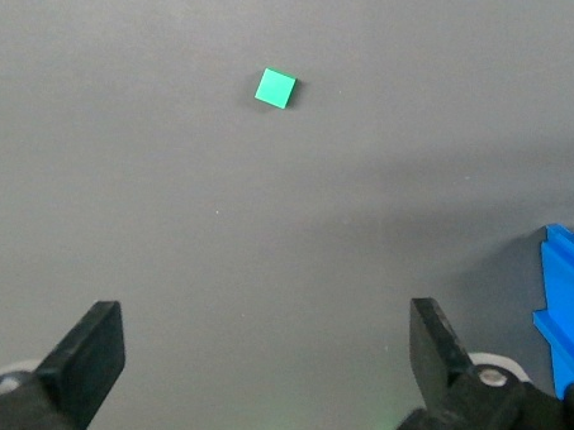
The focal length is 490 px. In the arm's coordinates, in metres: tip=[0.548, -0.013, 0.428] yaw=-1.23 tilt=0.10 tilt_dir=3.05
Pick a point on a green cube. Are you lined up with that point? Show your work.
Green cube: pixel (278, 87)
Spot straight below the gripper: (305, 136)
Offset right in the image ≈ -0.029 m
Offset up in the image ≈ 0.060 m
Image right, in the arm's axes = (cos(yaw), sin(yaw)) = (cos(-1.23), sin(-1.23)) = (0.334, -0.942)
Image up, in the arm's axes = (-sin(yaw), cos(yaw)) = (0.942, 0.334)
Move = offset right × image right + offset up × image up = -0.029 × (0.334, -0.942) + 0.060 × (0.942, 0.334) = (0.047, 0.047) m
Target = tip + move = (0.548, -0.013) + (0.047, 0.047) = (0.595, 0.034) m
Length of the move = √(0.047² + 0.047²) = 0.066 m
Lined up (within 0.02 m)? 0.066 ≥ 0.02, so no
